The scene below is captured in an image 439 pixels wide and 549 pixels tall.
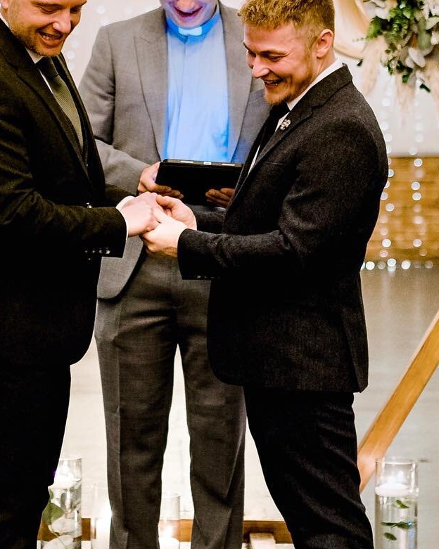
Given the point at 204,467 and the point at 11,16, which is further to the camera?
the point at 204,467

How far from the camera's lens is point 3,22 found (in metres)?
3.10

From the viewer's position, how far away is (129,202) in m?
3.25

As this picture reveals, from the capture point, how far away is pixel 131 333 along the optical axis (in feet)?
12.4

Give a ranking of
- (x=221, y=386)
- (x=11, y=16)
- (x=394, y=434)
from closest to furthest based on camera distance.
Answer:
(x=11, y=16) → (x=221, y=386) → (x=394, y=434)

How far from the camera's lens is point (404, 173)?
1423cm

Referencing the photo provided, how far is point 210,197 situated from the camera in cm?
357

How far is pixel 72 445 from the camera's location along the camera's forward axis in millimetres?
6228

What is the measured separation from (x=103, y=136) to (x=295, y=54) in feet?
3.34

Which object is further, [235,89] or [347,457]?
[235,89]

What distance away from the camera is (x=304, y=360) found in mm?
3016

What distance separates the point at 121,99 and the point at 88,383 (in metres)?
4.38

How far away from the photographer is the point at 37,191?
304 cm

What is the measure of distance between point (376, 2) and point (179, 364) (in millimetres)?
5135

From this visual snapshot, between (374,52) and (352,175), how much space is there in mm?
1482

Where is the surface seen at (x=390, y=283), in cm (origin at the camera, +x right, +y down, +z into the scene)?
(155, 8, 1279)

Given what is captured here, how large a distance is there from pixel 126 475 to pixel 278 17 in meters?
1.44

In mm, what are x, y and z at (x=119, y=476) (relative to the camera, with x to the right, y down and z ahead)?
(-271, 547, 3814)

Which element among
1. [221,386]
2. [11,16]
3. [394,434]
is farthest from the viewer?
[394,434]

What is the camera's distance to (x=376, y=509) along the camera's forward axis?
437 centimetres

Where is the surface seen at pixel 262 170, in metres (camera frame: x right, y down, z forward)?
(0.09, -0.23, 3.09)

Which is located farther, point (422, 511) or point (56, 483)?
point (422, 511)

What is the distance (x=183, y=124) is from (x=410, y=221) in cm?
1071
